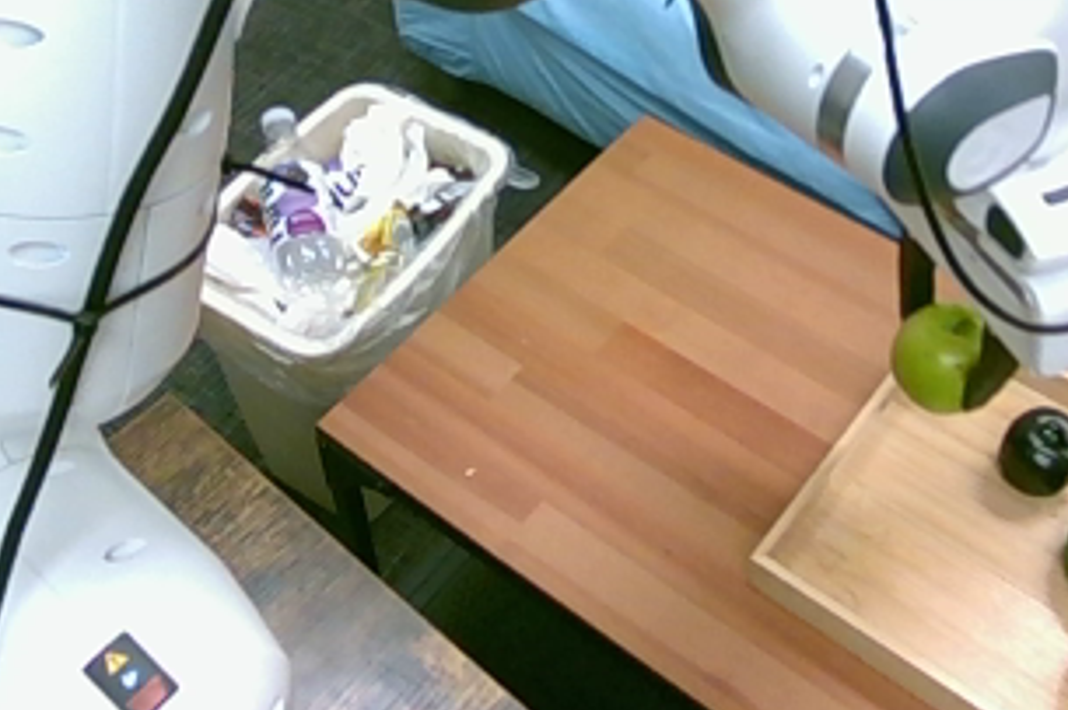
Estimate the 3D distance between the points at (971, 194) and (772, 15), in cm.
16.3
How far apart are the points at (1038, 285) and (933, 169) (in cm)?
12.8
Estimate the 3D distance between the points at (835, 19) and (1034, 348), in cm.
23.8
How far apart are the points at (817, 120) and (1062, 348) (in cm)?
21.3
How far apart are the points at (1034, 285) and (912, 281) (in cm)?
17.3
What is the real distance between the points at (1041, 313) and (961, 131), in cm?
15.8
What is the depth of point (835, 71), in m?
0.702
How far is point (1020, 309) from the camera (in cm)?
80.0
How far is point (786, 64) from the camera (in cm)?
72.4
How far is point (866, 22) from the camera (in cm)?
70.1
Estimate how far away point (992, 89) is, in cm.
67.4
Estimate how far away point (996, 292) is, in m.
0.821
